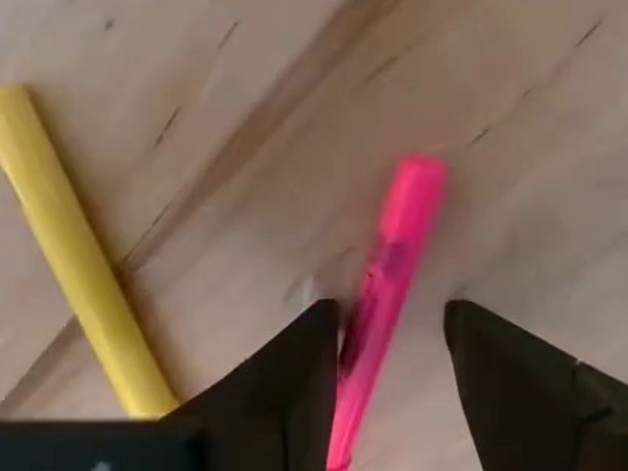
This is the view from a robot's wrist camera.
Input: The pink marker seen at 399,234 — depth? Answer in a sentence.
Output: The pink marker seen at 399,234 sits 0.094 m from the camera.
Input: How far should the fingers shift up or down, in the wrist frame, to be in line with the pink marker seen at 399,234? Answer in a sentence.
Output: On the wrist cam picture, the pink marker seen at 399,234 is away from where the fingers aim, vertically, by 0.024 m up.
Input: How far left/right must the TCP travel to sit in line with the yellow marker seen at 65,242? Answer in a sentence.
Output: Seen from the wrist camera, the yellow marker seen at 65,242 is offset from the fingertips by 0.064 m to the left.
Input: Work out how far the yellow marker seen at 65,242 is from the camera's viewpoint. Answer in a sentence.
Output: Along the camera's viewing axis, the yellow marker seen at 65,242 is 0.093 m out.
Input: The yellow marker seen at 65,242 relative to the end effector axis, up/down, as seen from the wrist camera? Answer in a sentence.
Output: The gripper's vertical error to the yellow marker seen at 65,242, expressed in its own frame, is 0.023 m up.
